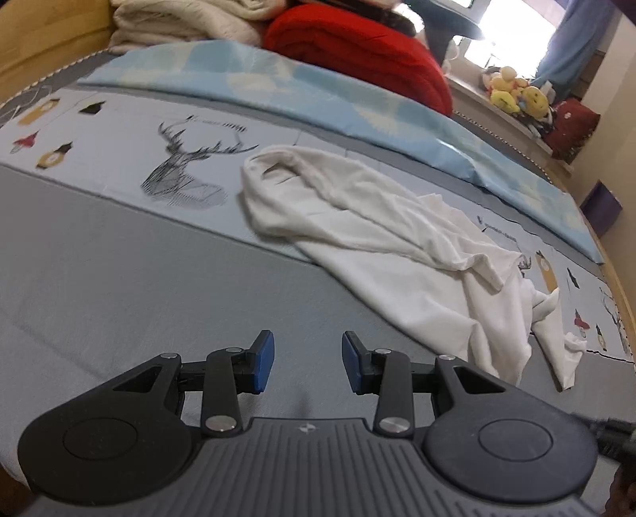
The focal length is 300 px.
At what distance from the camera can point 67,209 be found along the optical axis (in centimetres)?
32.3

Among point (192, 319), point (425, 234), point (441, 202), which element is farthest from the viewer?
point (441, 202)

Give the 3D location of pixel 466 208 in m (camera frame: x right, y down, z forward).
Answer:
(0.361, -0.130, 0.597)

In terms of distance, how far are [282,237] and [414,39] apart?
0.82 metres

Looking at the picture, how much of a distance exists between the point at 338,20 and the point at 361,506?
927mm

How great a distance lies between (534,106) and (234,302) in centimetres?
163.9

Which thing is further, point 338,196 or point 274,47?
point 274,47

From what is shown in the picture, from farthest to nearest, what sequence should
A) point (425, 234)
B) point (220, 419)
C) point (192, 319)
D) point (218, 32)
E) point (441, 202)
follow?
point (218, 32)
point (441, 202)
point (425, 234)
point (192, 319)
point (220, 419)

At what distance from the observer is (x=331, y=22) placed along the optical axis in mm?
596

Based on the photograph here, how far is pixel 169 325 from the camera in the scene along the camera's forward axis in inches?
11.01

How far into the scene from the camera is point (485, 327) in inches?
13.17

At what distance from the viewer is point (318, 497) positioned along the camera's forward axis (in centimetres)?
4.0

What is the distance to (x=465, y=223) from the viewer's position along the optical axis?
1.643 feet

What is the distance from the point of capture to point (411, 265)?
416 mm

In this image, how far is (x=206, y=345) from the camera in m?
0.28

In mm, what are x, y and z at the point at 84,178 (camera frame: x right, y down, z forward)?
(-369, -143, 367)

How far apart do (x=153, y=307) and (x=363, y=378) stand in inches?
10.45

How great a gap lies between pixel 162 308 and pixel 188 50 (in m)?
0.77

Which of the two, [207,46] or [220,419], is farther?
[207,46]

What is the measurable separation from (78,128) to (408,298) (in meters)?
0.72

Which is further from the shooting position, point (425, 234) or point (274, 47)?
point (274, 47)

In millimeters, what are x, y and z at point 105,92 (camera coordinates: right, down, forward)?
(-551, -471, 557)

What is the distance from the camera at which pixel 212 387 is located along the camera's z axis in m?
0.07
